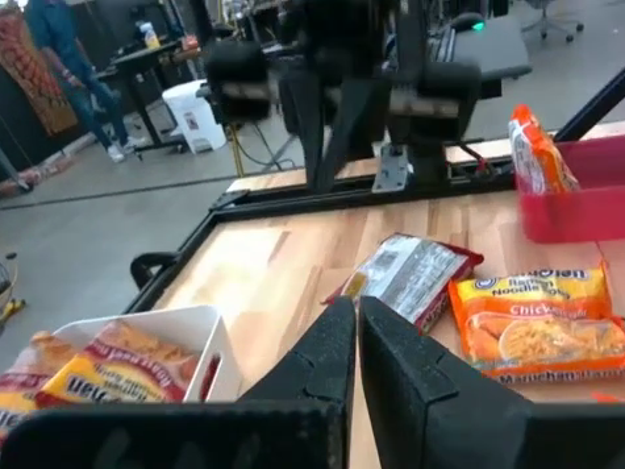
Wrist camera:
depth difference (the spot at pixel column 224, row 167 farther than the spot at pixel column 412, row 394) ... 3.63 metres
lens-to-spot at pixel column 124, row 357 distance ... 0.38 metres
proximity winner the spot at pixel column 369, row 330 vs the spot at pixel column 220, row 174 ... The spot at pixel column 369, row 330
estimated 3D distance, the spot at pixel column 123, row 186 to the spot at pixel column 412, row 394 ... 4.36 metres
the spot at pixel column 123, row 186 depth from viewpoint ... 4.01 metres
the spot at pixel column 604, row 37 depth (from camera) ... 3.64 metres
